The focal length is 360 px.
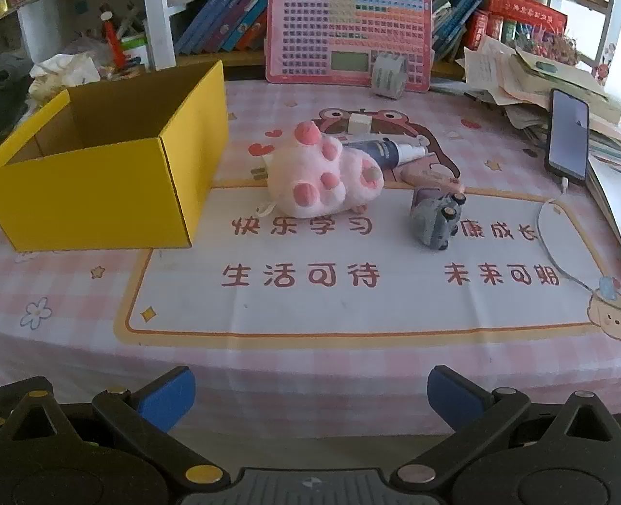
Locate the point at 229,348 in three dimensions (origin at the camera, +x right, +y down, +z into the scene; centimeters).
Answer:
(-6.0, 7.0, 25.6)

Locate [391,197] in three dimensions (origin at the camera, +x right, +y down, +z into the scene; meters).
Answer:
(0.089, -0.061, 0.386)

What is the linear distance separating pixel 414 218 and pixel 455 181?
0.096m

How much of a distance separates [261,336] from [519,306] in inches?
8.97

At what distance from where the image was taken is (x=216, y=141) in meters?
0.406

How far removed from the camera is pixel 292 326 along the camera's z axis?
10.66 inches

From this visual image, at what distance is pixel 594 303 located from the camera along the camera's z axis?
0.944ft

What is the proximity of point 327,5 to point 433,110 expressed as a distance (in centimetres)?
28.4

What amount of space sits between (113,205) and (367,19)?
1.876ft

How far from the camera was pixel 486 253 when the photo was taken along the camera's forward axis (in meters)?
0.330

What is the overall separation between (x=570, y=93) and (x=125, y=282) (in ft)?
2.272

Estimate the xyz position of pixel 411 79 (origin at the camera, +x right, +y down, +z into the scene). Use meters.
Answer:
(0.192, -0.335, 0.622)

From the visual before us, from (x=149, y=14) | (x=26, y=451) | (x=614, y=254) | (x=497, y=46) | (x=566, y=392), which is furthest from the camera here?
(x=497, y=46)

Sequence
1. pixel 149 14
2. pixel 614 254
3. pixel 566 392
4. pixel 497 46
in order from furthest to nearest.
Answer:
pixel 497 46 > pixel 149 14 > pixel 614 254 > pixel 566 392

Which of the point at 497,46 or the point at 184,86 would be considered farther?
the point at 497,46

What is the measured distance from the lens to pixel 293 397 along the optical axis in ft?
0.845

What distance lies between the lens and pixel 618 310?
0.281m

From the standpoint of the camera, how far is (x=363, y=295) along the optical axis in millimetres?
292

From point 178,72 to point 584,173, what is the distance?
58.1cm

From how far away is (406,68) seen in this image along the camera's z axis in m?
0.585

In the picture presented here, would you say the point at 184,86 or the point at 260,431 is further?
the point at 184,86

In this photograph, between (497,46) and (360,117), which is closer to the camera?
(360,117)

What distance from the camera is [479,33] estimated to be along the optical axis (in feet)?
2.012
